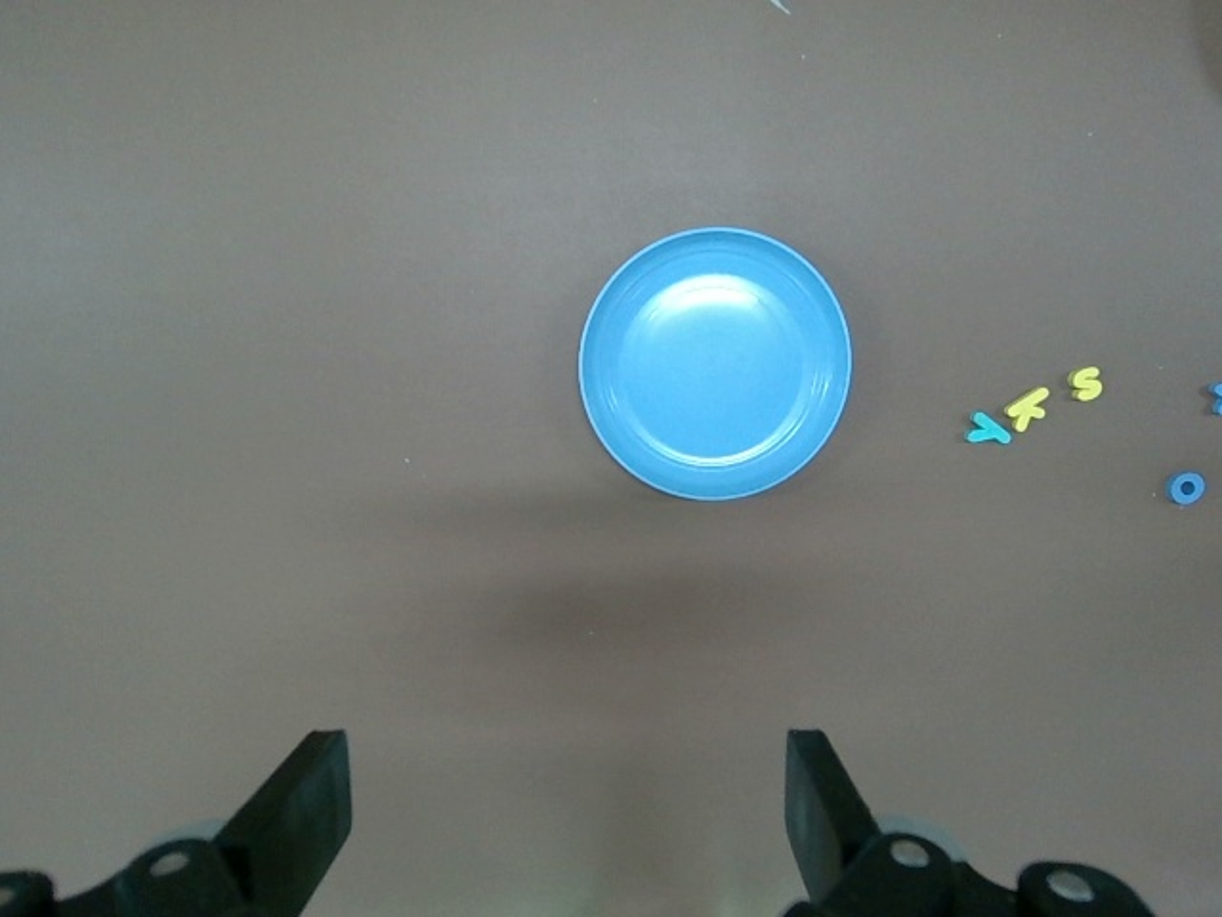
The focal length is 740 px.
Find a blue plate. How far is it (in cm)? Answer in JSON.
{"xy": [715, 371], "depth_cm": 55.6}
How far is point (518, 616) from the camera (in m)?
0.601
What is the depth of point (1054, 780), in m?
0.618
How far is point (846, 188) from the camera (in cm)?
53.6
